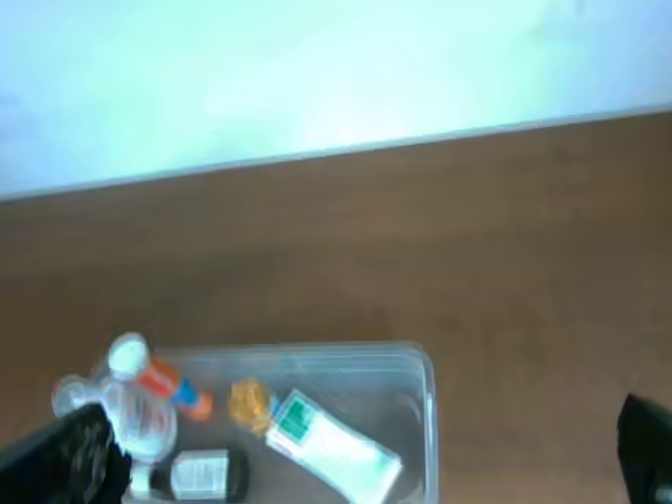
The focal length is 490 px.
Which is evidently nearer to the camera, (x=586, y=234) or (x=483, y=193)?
(x=586, y=234)

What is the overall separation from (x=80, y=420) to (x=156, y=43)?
0.56 meters

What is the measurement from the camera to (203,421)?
518 millimetres

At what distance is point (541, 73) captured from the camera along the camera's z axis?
1.884 ft

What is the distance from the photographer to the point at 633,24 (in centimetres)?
51.9

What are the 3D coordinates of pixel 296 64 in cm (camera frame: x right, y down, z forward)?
(-4.5, -22.0, 57.3)

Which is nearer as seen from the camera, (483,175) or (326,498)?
(326,498)

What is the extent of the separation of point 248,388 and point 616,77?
55.1cm

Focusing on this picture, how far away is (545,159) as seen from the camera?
59.7cm

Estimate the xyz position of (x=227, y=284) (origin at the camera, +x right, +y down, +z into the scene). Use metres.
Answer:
(-0.133, 0.040, 0.608)

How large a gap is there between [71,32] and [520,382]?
602mm

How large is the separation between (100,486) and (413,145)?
61.6 centimetres

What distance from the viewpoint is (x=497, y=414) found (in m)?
0.45

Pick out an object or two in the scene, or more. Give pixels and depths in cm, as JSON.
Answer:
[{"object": "container", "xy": [429, 378], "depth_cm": 42.5}]

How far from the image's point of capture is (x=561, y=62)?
22.10 inches

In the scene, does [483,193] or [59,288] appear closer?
[483,193]

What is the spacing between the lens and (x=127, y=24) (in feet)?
1.76

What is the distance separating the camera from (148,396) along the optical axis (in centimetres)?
48.6
